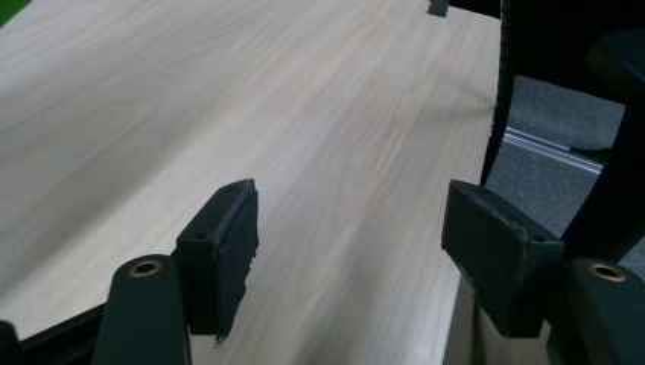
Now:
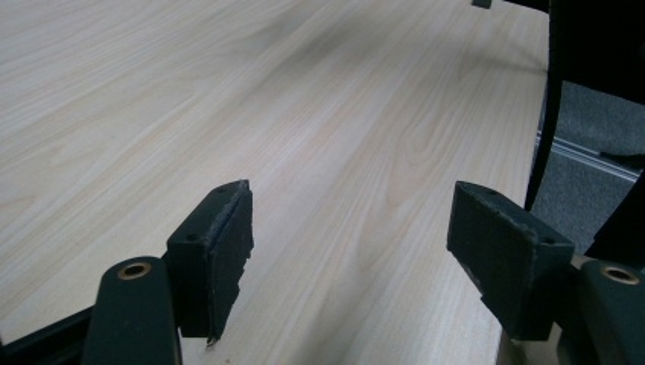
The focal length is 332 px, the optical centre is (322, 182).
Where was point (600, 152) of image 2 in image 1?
[570, 148]
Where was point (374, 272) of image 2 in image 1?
[314, 304]
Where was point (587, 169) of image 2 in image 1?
[559, 165]
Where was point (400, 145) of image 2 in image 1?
[348, 164]
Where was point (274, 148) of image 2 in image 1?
[216, 174]
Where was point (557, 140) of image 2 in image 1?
[528, 137]
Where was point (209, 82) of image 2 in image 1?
[152, 106]
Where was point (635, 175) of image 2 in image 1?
[601, 168]
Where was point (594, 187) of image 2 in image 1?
[565, 182]
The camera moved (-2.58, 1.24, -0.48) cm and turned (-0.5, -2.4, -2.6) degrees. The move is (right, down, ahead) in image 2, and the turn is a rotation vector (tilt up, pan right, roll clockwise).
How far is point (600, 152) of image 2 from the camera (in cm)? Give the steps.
In image 1: (570, 148)
Lens distortion: small
Without the rotation = (570, 148) rotated by (0.5, 2.4, 2.6) degrees = (594, 156)
Shift in x = 594 - 600 = -6 px, too small to triangulate
Depth by eye ≈ 112.1 cm
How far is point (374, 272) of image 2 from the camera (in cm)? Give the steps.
In image 1: (314, 304)
Lens distortion: small
Without the rotation = (314, 304) rotated by (0.5, 2.4, 2.6) degrees = (322, 300)
Shift in x = 322 - 374 = -52 px
Pixels from centre = 322 - 322 = 0 px
Depth = (focal length · move right - pixels from centre · move ahead) / shift = (332 · (-2.58) - 0 · (-0.48)) / (-52) = (-856.56 - 0) / (-52) = -856.56 / (-52) = 16.5 cm
